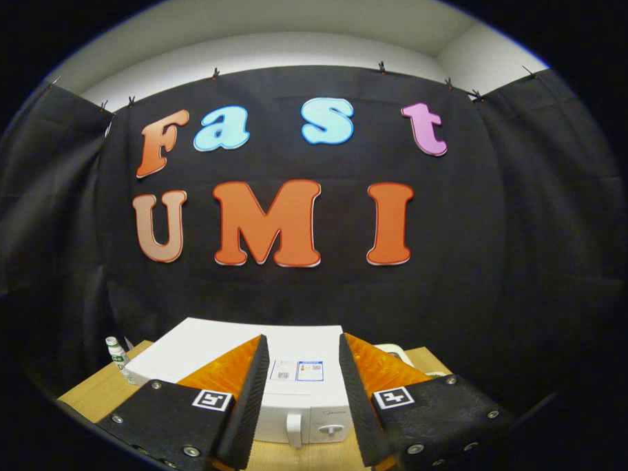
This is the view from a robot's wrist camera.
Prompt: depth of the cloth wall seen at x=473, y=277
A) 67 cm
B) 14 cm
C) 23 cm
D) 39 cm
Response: A

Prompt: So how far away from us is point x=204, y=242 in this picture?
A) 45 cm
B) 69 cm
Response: B

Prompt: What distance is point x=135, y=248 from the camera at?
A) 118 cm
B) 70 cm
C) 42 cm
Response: B

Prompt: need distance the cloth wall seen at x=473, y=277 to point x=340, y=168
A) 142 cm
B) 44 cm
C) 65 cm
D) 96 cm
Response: C

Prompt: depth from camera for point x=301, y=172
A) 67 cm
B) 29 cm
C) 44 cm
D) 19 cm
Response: A

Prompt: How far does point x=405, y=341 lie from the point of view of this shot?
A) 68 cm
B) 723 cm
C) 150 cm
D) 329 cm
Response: A

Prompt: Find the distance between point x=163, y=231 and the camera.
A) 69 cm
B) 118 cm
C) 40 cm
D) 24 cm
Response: A

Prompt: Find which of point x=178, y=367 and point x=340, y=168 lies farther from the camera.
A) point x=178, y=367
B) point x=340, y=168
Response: B

